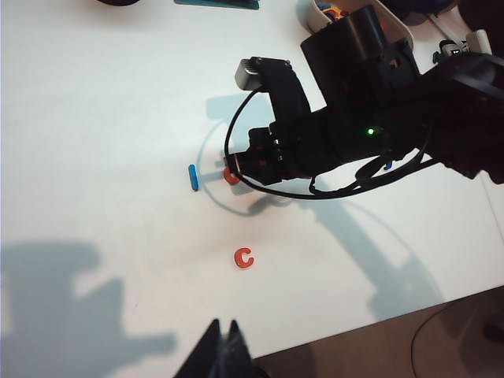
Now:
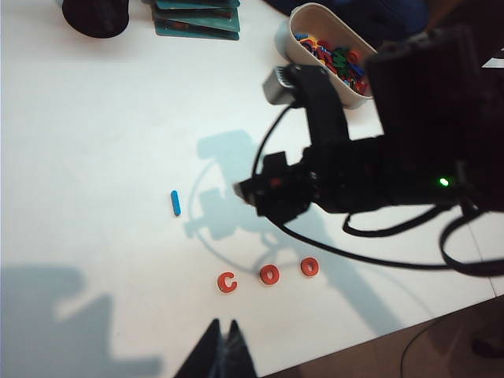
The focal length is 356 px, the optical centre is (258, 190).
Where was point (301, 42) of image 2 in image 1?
[323, 11]
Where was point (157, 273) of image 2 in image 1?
[174, 247]
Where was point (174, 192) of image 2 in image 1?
[191, 166]
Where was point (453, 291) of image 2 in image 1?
[474, 274]
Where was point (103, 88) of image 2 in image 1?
[120, 58]
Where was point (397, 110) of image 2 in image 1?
moved
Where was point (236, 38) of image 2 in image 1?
[256, 7]
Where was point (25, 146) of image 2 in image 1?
[43, 115]
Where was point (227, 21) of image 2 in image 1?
out of view
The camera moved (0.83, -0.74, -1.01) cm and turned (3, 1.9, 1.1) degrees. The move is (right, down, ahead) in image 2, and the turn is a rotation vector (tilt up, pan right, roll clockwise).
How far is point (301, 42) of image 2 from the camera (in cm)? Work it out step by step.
Match in image 1: (323, 11)
Lens distortion: small
Corrected for the turn = (323, 11) rotated by (-3, -1.9, -1.1) degrees = (306, 34)
Parallax in y = 34 − 42 = -8 px, too small to triangulate
Depth by eye ≈ 60.5 cm
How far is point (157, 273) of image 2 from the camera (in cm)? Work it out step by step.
Match in image 1: (174, 247)
Lens distortion: small
Corrected for the turn = (174, 247) rotated by (-3, -1.9, -1.1) degrees = (162, 269)
Parallax in x = 162 − 157 = 5 px, too small to triangulate
Depth by eye ≈ 41.1 cm
